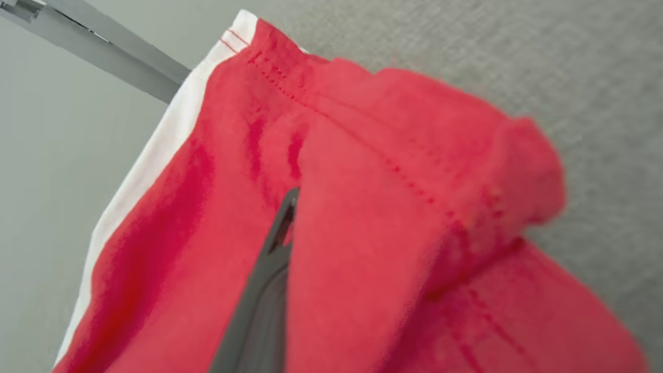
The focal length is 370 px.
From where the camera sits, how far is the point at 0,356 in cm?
31.8

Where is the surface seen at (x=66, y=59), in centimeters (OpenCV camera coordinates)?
(-37.5, -17.9, 47.2)

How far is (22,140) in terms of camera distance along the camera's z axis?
0.52 m

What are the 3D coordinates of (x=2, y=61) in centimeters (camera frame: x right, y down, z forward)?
(-44.5, -16.9, 43.8)

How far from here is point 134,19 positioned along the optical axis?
0.46 meters

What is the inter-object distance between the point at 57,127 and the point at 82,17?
190 millimetres

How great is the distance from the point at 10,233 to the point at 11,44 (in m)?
0.37

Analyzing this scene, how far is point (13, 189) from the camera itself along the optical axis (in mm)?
563

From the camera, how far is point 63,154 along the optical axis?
560 millimetres

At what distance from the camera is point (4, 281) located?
0.68m

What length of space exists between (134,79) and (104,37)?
75 mm

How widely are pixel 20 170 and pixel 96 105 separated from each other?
0.18 metres

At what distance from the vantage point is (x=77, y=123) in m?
0.54

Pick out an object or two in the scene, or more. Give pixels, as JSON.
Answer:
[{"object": "cloth", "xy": [386, 163]}]

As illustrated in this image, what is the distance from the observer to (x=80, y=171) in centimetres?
59.4
